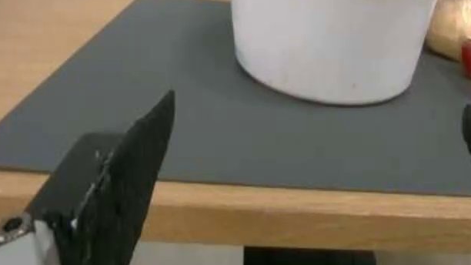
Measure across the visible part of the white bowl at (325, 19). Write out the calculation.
Physical span ≈ 18.1 cm
Edges: (230, 5), (424, 34)
Span in pixels = √((424 - 230)² + (34 - 5)²) = 196 px
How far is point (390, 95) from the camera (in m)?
0.360
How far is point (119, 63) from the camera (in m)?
0.368
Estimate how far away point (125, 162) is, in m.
0.097
